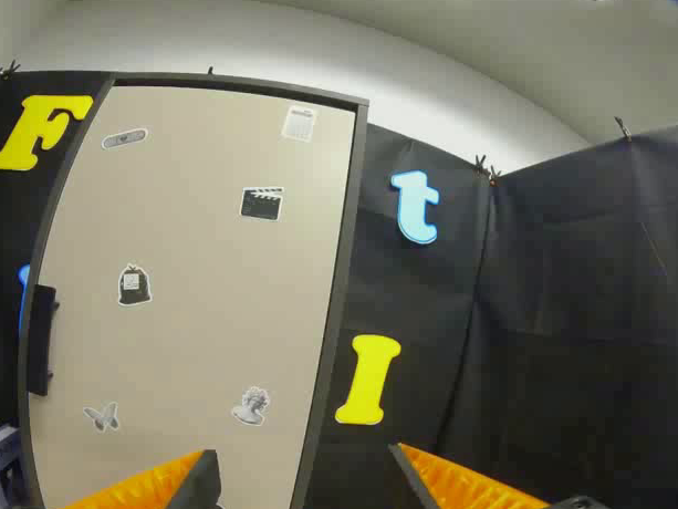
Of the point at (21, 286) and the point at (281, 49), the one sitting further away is the point at (281, 49).
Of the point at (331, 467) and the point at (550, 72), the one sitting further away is the point at (550, 72).
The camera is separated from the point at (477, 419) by 91.1 cm.
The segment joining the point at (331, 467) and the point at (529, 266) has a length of 91.0 cm.
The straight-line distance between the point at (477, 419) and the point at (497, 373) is 17.0 cm.
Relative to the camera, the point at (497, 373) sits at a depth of 93.0 cm.
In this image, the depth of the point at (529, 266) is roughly 97.3 cm.
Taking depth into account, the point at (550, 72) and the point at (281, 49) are 126.5 cm apart.
